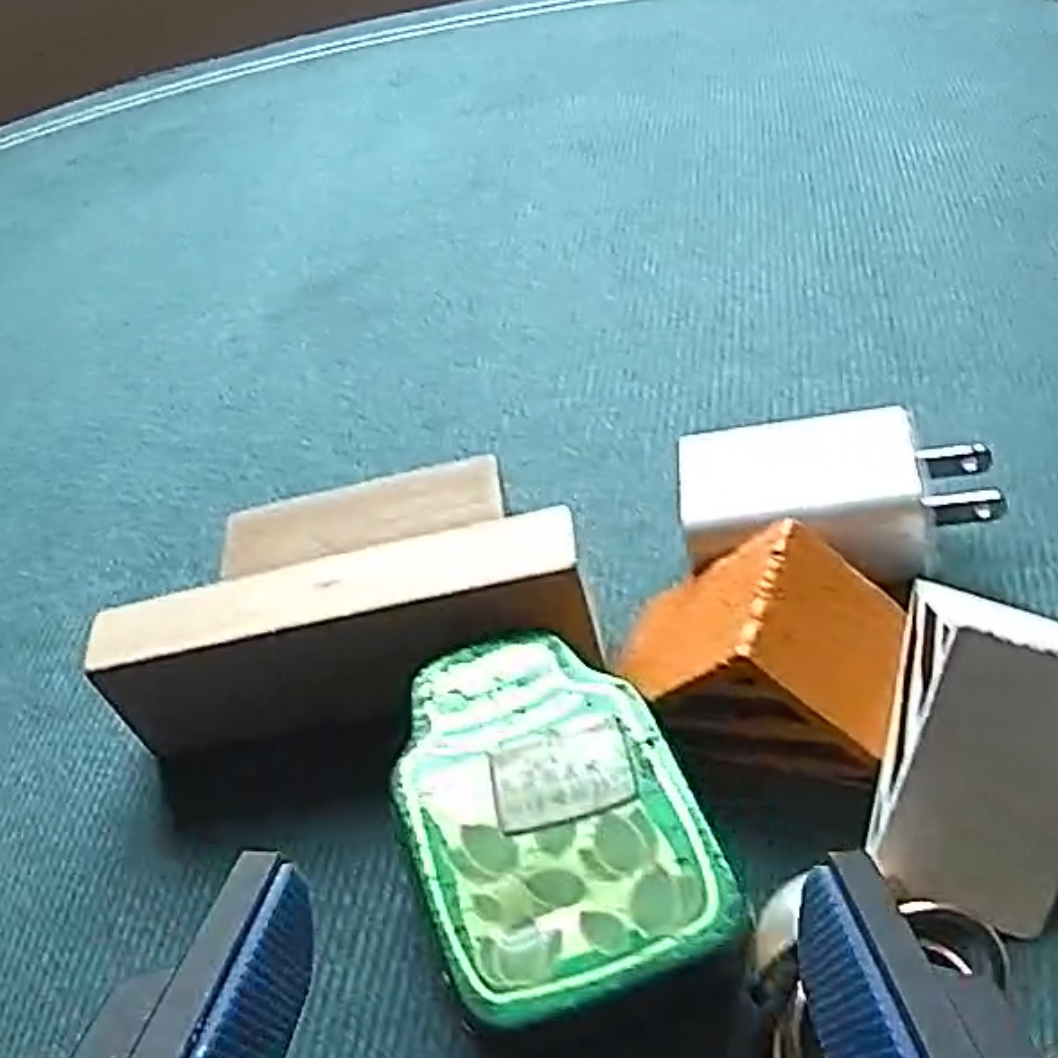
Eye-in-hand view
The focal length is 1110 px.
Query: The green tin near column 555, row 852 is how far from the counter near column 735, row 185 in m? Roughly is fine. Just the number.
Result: 0.23
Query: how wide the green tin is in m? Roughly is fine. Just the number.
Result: 0.04
